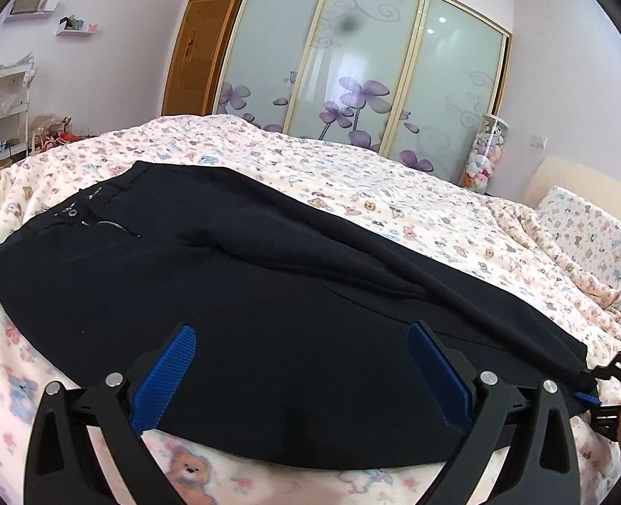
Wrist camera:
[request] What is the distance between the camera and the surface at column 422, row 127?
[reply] 72.6 inches.
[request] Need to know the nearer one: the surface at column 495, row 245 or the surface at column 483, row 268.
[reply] The surface at column 483, row 268.
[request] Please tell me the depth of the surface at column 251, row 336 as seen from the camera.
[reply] 7.2 inches.
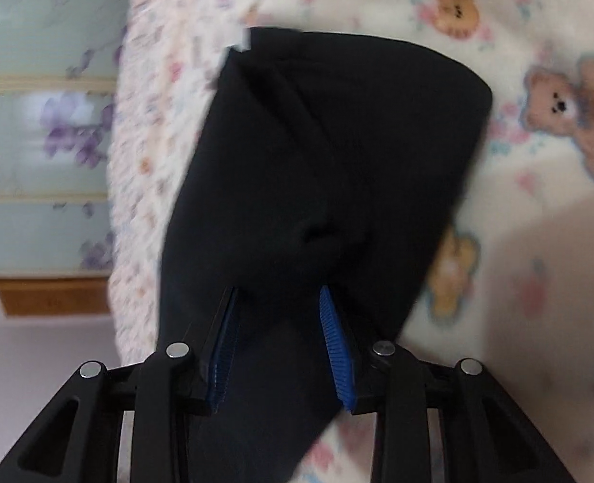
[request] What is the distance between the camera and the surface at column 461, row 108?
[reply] 2.9 inches.
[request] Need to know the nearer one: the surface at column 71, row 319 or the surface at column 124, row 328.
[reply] The surface at column 124, row 328.
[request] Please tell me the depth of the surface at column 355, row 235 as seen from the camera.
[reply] 4.1 inches.
